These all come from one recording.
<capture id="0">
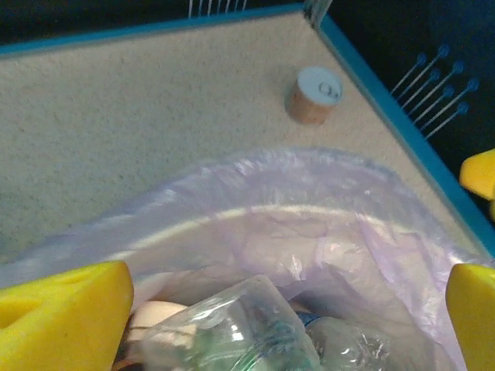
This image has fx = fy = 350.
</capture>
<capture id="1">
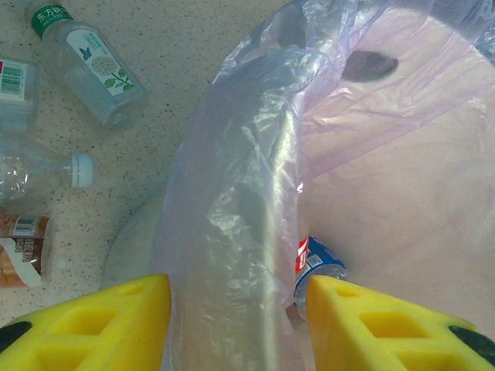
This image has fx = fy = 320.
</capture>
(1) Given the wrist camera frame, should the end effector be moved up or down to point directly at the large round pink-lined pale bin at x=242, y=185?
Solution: Direction: up.
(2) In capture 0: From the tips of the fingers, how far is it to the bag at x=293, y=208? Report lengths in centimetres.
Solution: 5.0 centimeters away.
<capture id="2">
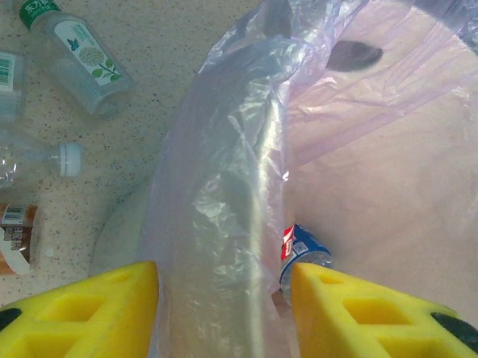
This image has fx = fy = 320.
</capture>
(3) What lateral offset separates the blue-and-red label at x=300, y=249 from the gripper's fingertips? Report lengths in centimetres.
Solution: For the blue-and-red label at x=300, y=249: 7.6 centimeters to the right.
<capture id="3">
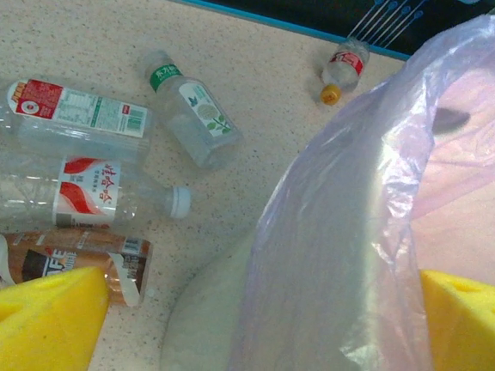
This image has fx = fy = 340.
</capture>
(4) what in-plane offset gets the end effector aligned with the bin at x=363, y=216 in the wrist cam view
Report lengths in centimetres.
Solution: 2.5 centimeters to the right and 2.7 centimeters up in the gripper's frame.
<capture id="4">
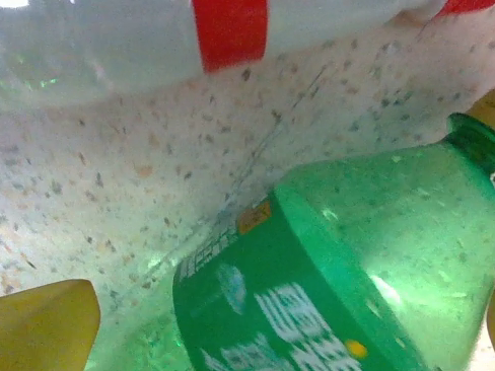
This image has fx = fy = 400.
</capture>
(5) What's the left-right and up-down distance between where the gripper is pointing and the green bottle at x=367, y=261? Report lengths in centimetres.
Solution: Go 1.4 centimeters to the right and 2.3 centimeters up.
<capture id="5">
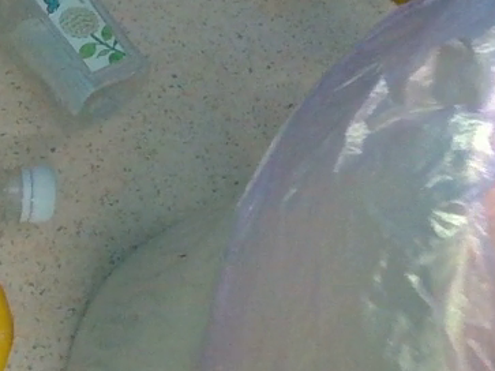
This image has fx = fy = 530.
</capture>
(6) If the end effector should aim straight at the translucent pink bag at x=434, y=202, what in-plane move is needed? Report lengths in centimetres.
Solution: Roughly 2.7 centimeters to the right and 2.2 centimeters up.
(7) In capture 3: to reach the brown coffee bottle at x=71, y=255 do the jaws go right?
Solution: No
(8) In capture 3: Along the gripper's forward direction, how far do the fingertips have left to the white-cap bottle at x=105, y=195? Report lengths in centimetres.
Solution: I'd say 17.6 centimeters.
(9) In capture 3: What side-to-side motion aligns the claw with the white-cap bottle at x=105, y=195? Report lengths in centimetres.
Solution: 13.1 centimeters to the left, approximately.
